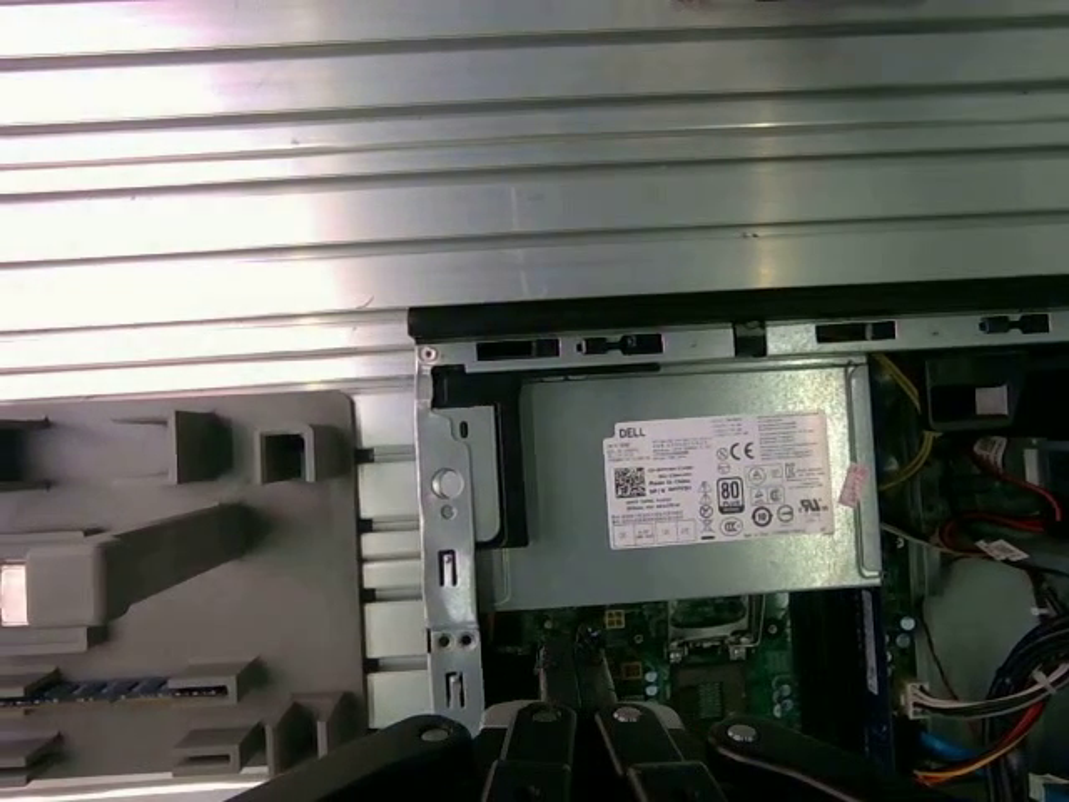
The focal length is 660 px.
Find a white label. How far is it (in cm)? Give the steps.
Position in the image: (692, 480)
Endpoints: (607, 486), (829, 472)
Apparent span = sqrt((829 - 607)^2 + (486 - 472)^2) = 222 px
Real span ≈ 7.6 cm
Depth = focal length * real span / apparent span = 660 * 7.6 / 222 = 22.6 cm
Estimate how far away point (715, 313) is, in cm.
21.4
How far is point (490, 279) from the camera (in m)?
0.386
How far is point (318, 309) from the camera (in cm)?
38.3
